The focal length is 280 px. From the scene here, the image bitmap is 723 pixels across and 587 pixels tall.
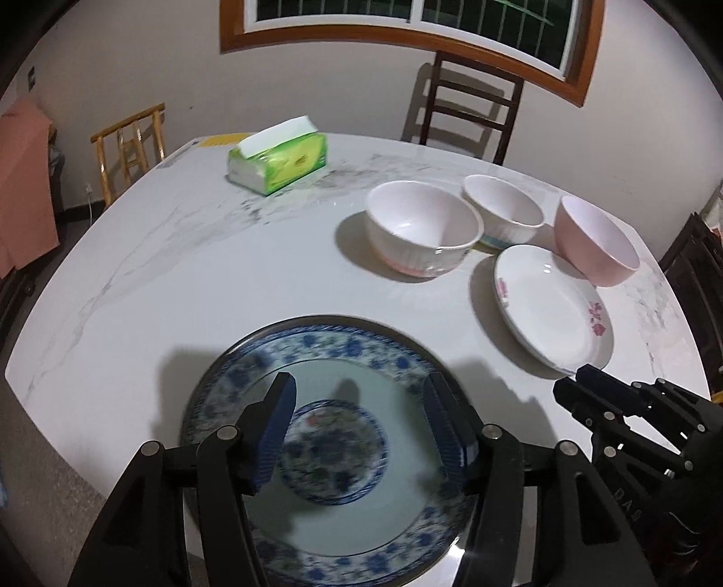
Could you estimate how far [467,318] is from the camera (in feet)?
0.82

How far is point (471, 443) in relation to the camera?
2.71 inches

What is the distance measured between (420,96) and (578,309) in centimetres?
100.7

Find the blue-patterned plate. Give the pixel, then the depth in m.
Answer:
[326, 348], 0.203 m

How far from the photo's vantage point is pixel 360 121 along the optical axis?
3.108 feet

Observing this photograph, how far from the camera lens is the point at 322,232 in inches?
12.20

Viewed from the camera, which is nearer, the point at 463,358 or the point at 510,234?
the point at 463,358

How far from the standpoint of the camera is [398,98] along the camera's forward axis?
85.7 cm

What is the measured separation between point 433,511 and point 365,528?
0.04 metres

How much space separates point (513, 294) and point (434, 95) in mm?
888

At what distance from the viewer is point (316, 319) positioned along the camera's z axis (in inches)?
8.01

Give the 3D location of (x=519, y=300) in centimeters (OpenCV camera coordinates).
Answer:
(17.2, -0.7, 26.6)

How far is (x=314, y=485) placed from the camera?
0.494 ft

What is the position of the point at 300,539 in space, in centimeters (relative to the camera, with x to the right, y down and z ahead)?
(-3.7, 14.4, 12.4)

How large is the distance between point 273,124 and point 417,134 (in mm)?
610

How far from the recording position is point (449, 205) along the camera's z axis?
11.07 inches

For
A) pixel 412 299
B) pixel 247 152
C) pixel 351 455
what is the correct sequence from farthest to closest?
pixel 247 152
pixel 412 299
pixel 351 455

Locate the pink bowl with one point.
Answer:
(596, 242)

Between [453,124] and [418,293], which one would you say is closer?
[418,293]

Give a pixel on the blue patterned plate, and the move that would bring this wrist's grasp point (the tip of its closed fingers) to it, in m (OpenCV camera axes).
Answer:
(326, 455), offset (-0.022, 0.064, 0.034)
